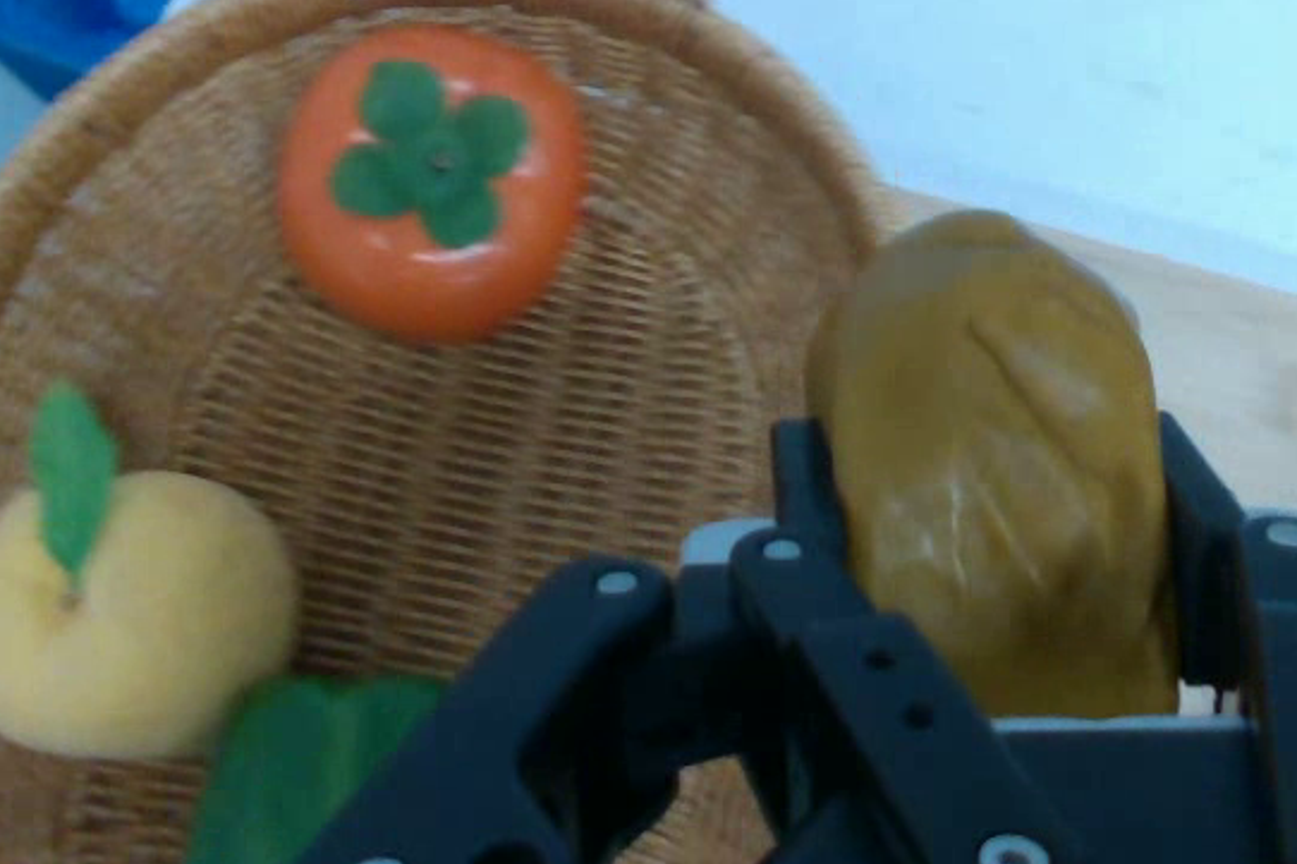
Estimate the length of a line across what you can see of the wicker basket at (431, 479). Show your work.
True size ≈ 20.6 cm
Edge pixels: (173, 22), (664, 562)
Apparent size = sqrt((664 - 173)^2 + (562 - 22)^2) = 730 px
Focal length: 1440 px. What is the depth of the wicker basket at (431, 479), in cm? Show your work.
Distance from the camera = focal length * true size / apparent size = 1440 * 20.6 / 730 = 40.6 cm
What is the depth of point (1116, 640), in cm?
16.0
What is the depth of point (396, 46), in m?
0.396
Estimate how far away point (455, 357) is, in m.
0.444
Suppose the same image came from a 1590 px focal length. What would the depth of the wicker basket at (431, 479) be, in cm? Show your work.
Distance from the camera = focal length * true size / apparent size = 1590 * 20.6 / 730 = 44.9 cm
